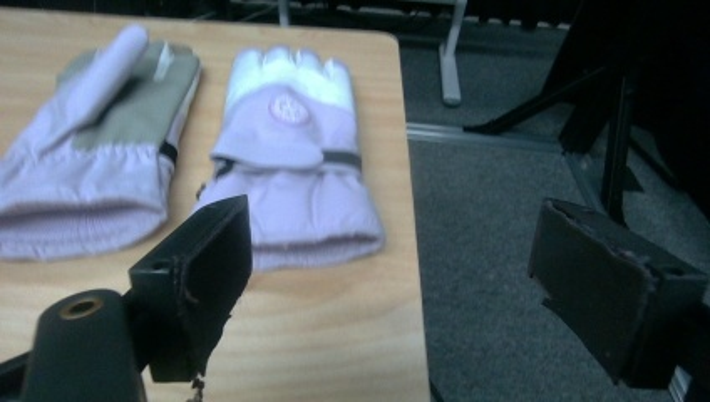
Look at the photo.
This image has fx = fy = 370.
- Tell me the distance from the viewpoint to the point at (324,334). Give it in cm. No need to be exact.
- Roughly 19 centimeters.
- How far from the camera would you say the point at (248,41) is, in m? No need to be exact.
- Somewhere near 0.42 meters.
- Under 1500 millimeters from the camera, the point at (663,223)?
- yep
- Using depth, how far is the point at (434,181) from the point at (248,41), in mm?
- 821 millimeters
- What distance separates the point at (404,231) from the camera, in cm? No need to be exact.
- Roughly 24 centimeters.
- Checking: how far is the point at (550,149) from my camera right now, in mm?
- Roughly 1279 millimeters from the viewpoint.
